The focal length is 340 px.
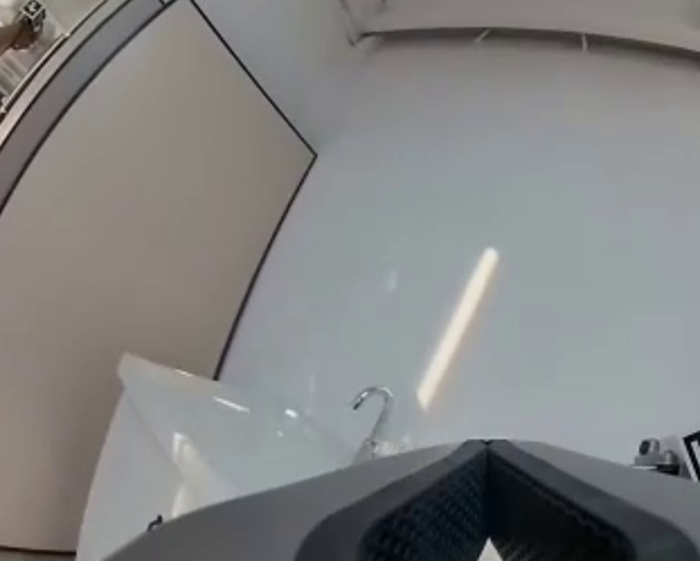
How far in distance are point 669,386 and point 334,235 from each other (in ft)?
4.127

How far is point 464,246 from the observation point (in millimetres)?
1065

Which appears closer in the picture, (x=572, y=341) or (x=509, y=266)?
(x=572, y=341)

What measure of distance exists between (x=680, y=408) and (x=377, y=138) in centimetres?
157.0

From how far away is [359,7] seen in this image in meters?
1.869

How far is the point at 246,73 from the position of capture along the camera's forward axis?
134.1 centimetres

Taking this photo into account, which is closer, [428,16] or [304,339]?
[304,339]

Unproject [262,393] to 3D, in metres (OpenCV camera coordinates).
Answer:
(-0.330, 0.401, 1.272)

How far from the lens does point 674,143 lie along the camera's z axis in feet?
2.558

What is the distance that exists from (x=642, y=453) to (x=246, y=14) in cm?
218.7

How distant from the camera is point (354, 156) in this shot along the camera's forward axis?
156.7cm

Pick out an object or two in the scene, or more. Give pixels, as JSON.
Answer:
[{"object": "vanity cabinet", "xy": [178, 444]}]

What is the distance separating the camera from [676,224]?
693 mm

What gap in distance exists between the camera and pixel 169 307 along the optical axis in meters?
1.258

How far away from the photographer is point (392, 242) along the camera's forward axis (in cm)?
123.2

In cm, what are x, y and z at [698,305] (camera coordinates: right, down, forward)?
(90.3, 7.4, 58.4)

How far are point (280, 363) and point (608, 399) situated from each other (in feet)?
3.528

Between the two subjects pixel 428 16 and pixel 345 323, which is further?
pixel 428 16
